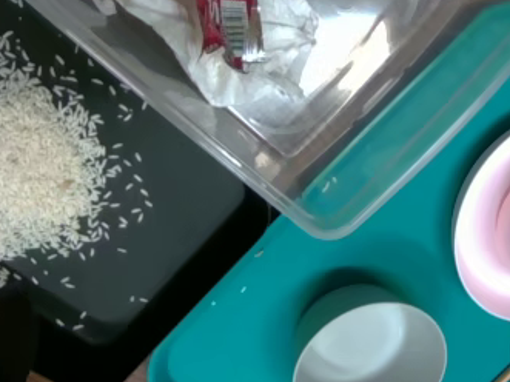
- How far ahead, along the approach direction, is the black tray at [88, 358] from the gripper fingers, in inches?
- roughly 7.1 inches
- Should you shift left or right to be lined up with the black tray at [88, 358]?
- left
